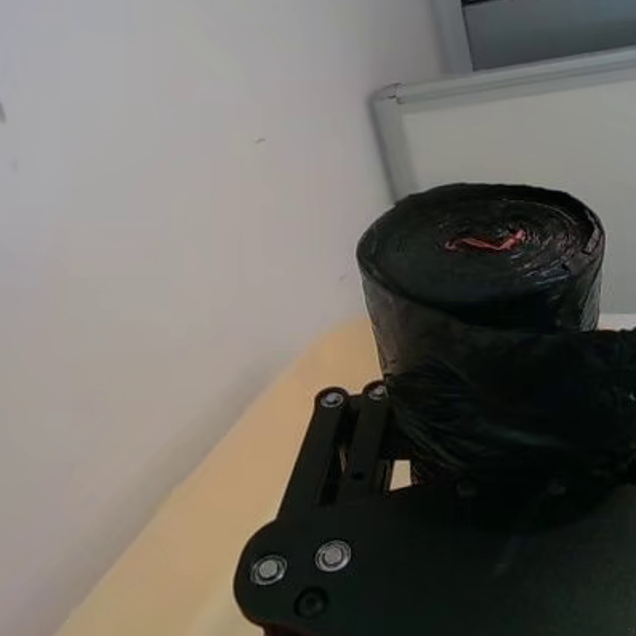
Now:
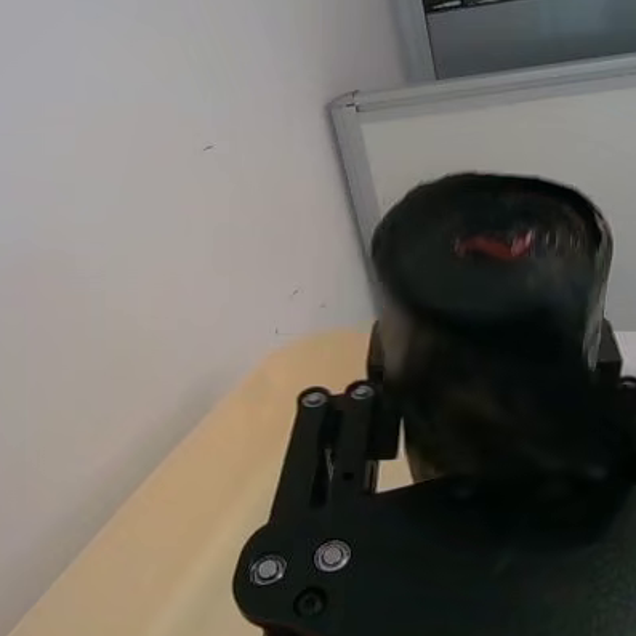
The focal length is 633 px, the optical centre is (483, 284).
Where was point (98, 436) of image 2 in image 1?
[167, 411]
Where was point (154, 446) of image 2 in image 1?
[216, 421]
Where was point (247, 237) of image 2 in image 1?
[297, 226]
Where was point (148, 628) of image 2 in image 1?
[216, 586]
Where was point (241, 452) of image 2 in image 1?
[295, 428]
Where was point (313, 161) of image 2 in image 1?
[357, 152]
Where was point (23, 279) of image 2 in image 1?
[102, 265]
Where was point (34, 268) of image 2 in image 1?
[111, 255]
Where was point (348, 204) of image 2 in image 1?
[390, 194]
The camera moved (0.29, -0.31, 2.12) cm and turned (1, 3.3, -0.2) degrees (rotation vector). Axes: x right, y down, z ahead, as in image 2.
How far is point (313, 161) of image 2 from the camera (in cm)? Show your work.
Match in image 1: (357, 152)
Lens distortion: small
Without the rotation = (357, 152) rotated by (-1, -3.3, 0.2) degrees = (320, 161)
Shift in x = 320 - 313 = 7 px, too small to triangulate
Estimated depth: about 69.2 cm
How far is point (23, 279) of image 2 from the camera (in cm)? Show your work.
Match in image 1: (102, 265)
Lens distortion: too large to triangulate
Estimated depth: about 37.1 cm
